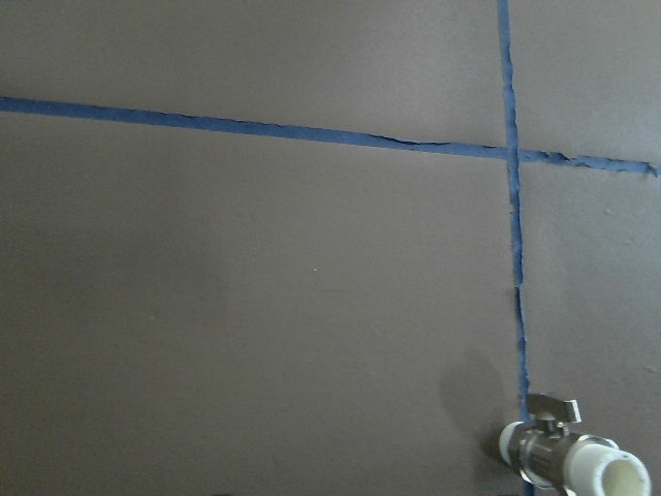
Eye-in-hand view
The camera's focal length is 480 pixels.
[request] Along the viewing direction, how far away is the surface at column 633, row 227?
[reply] approximately 381 millimeters
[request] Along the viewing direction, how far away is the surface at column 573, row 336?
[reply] approximately 357 millimeters
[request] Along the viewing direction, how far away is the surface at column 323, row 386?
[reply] approximately 322 millimeters
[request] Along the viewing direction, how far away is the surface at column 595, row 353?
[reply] approximately 358 millimeters
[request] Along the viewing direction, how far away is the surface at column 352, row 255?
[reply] approximately 340 millimeters
